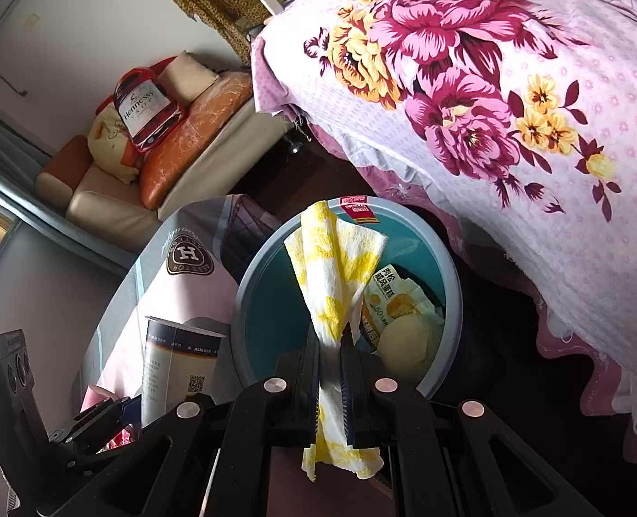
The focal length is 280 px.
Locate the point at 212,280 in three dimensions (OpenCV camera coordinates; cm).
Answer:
(-13.5, 2.8, 33.9)

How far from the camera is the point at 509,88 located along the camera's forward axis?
12.4cm

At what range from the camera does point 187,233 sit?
37.7 centimetres

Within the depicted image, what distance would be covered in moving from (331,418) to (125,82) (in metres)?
1.56

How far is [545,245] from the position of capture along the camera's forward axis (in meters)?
0.18

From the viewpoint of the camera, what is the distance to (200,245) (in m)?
0.38

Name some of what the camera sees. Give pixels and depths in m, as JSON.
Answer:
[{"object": "bin", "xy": [451, 286], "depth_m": 0.195}, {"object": "napkin", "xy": [333, 268], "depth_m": 0.114}, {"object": "snack packet", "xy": [392, 301], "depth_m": 0.368}]

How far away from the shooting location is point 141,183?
1.00 meters

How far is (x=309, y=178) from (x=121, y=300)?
0.83 m

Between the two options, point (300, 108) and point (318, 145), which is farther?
point (318, 145)

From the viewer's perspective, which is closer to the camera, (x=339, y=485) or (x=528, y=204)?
(x=528, y=204)

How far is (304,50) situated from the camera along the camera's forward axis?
0.983ft

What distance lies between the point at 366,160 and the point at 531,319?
15.84 inches

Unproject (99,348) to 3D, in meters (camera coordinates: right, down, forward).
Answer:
(-0.448, 0.181, 0.421)

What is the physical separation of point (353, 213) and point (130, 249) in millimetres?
1028

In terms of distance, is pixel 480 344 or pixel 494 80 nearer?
pixel 494 80

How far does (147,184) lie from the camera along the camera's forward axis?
928mm

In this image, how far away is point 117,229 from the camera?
2.872ft
